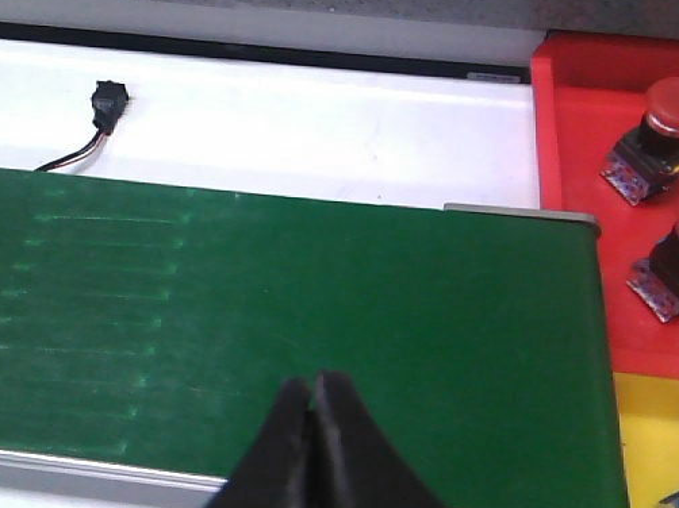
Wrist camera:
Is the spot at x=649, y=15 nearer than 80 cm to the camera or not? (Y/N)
Y

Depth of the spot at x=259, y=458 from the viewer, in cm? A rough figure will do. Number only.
9

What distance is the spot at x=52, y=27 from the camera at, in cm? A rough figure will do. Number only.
51

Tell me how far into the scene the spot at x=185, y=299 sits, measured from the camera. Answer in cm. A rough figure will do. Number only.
31

